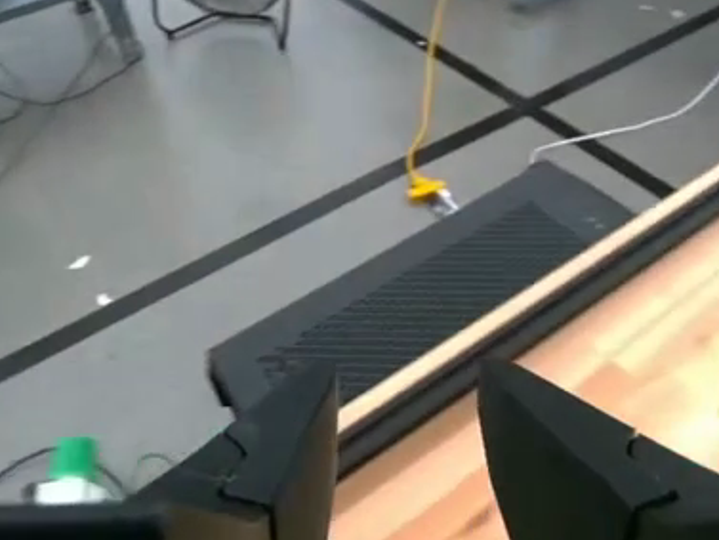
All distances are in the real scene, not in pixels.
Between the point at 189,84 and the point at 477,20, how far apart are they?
119.6 centimetres

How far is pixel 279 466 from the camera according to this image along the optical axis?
0.067 meters

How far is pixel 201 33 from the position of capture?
260.6 cm

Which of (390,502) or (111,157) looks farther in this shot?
(111,157)

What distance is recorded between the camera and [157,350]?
4.975 feet

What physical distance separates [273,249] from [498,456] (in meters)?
1.661

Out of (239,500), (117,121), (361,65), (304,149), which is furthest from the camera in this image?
(361,65)

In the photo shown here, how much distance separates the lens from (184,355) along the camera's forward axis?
4.917ft

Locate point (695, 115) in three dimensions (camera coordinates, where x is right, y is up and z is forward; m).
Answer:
(1.105, 0.508, 2.036)

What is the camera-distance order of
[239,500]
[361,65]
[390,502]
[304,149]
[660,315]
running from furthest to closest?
[361,65]
[304,149]
[660,315]
[390,502]
[239,500]

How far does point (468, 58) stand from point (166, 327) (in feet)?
5.052

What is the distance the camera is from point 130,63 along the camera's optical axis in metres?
2.460

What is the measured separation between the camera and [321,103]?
87.13 inches

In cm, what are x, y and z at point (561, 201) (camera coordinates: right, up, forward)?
(25.2, 8.5, 77.2)

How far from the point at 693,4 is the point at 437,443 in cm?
279.5

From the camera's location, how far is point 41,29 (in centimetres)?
268.1

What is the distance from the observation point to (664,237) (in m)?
0.474

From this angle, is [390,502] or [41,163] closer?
[390,502]

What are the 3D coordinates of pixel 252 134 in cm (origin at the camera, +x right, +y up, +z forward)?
(-36.3, 46.0, 210.9)

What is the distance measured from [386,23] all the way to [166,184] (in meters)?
1.211

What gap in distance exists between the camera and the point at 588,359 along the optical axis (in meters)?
0.419

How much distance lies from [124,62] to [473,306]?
2260mm

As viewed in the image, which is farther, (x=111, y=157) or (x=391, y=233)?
(x=111, y=157)
